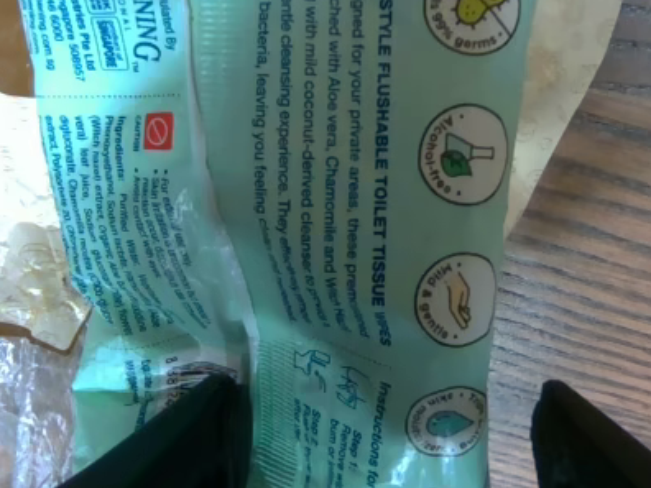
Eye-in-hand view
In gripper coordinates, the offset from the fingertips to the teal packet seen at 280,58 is 0.4 in to the left, 2.4 in up and 0.3 in back.
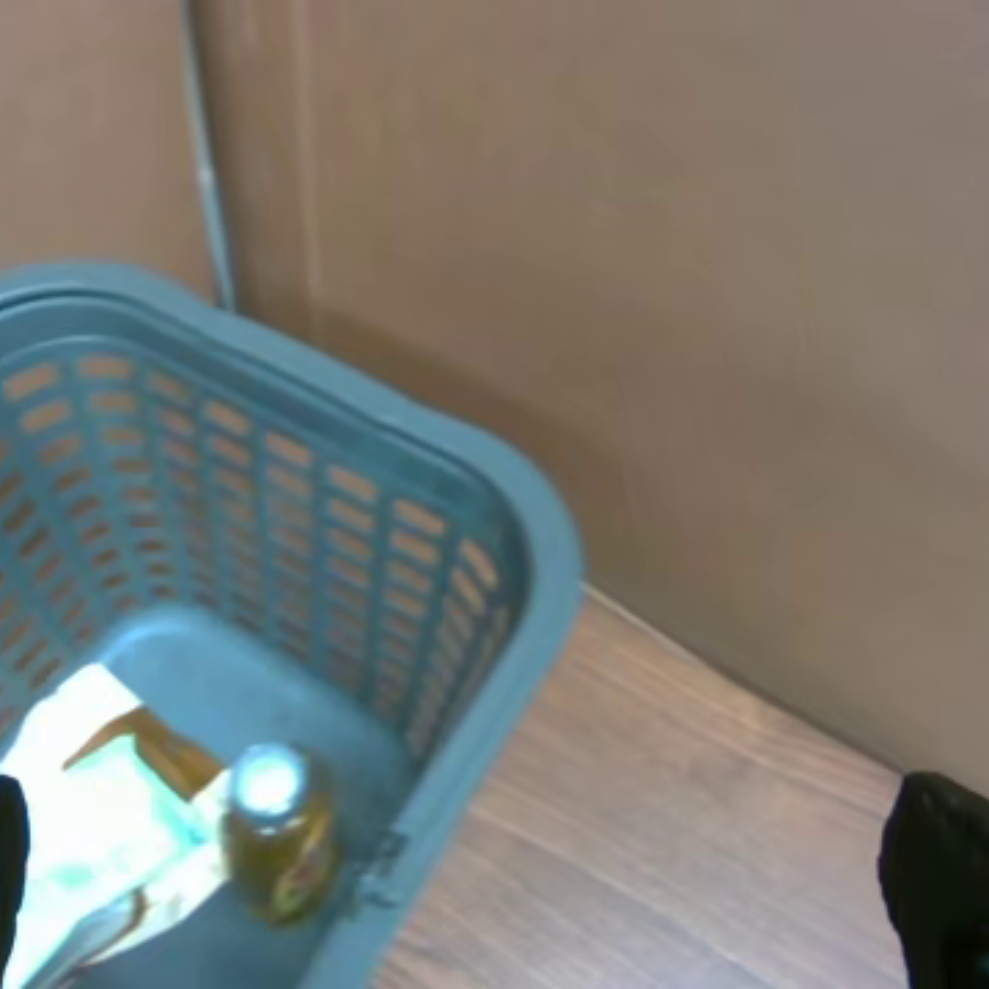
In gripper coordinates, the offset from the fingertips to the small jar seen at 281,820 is 2.6 in to the left, 8.2 in down and 7.8 in forward.
